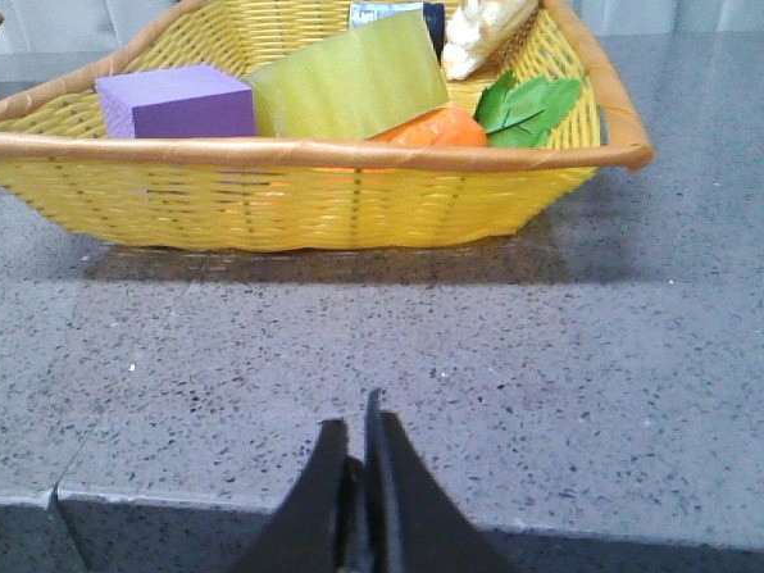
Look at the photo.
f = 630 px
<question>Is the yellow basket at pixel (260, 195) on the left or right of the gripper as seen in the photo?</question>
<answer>Left.</answer>
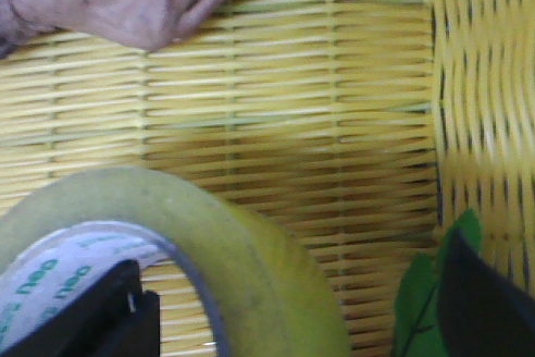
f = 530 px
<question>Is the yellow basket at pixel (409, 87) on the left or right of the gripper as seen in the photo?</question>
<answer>Right.</answer>
